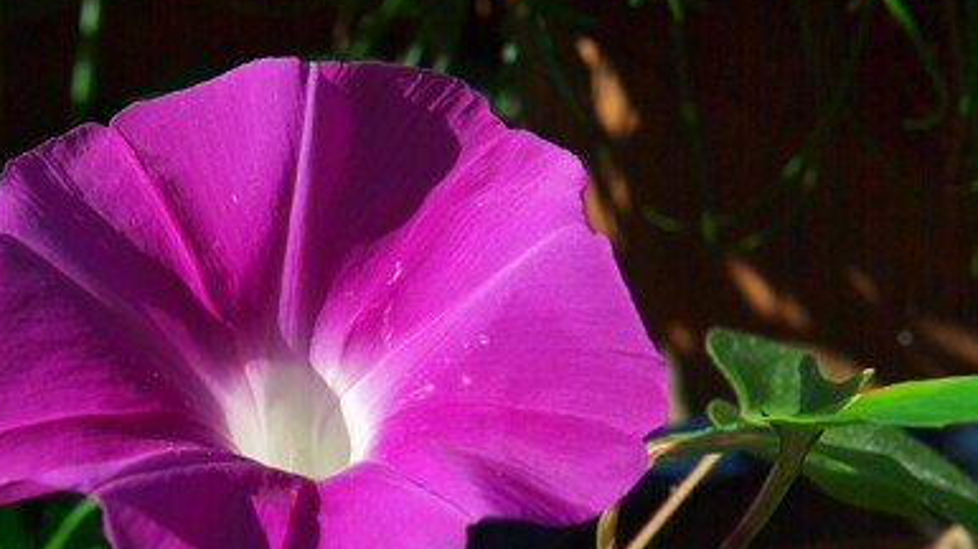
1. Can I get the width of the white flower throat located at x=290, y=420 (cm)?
Just about 1.4 cm.
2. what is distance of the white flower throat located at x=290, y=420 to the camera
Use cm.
Maybe 29.8 cm.
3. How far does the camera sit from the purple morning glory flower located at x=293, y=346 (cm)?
29.6 cm or so.
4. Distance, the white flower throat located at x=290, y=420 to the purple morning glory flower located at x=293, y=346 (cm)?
approx 0.8 cm
